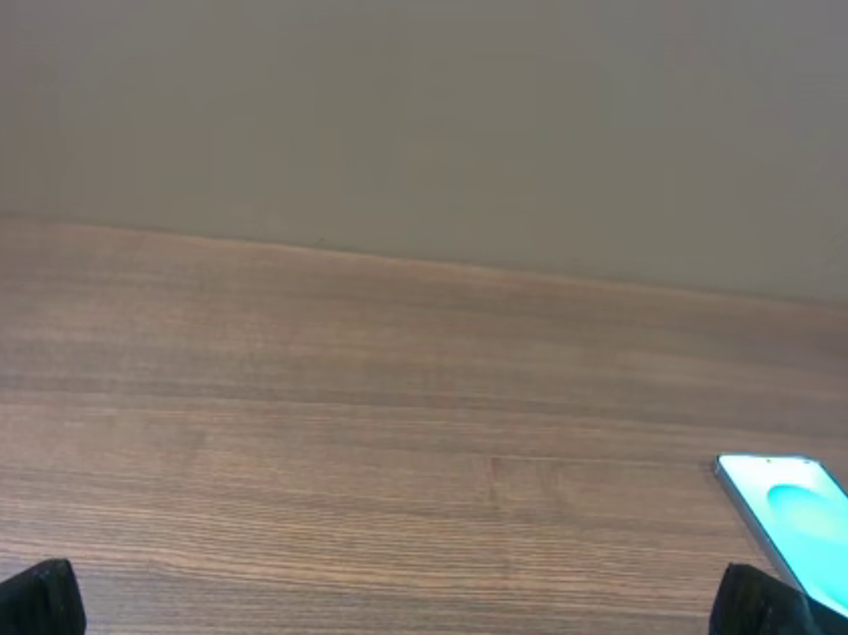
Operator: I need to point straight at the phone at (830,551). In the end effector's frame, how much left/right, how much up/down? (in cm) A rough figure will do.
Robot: Right 22 centimetres and down 16 centimetres.
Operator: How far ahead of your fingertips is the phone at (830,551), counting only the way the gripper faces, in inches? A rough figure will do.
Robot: 7 inches.
